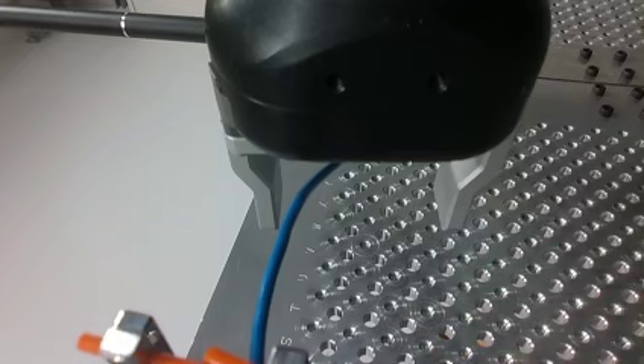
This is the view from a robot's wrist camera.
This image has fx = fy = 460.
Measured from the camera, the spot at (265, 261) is 282 millimeters away.
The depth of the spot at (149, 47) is 1503 millimeters.
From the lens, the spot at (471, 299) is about 260 millimeters away.
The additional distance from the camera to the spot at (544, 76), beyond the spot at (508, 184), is 86 millimeters.
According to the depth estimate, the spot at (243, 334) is 250 millimeters from the camera.
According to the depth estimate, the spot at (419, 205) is 310 millimeters from the camera.
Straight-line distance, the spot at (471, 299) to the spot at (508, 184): 103 millimeters.
